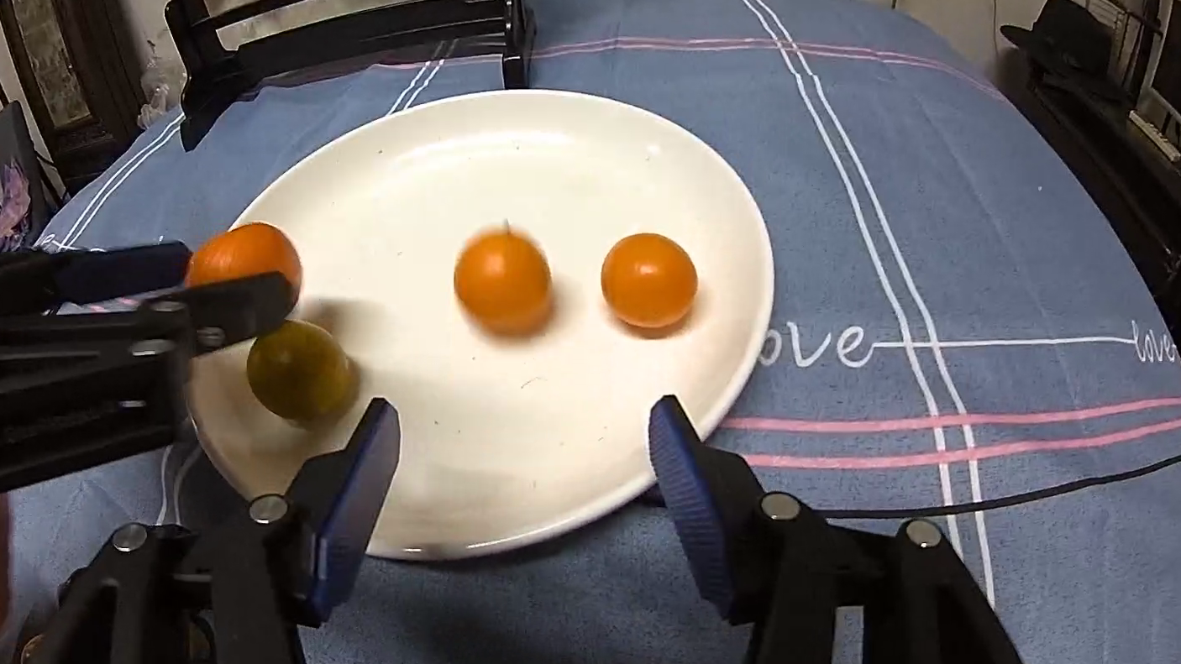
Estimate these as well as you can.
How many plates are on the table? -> There is one plate.
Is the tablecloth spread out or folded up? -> Spread out
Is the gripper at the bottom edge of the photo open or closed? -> Open
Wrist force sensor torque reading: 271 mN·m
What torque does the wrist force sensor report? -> 271 mN·m
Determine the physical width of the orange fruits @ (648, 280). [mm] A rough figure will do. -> 36 millimeters
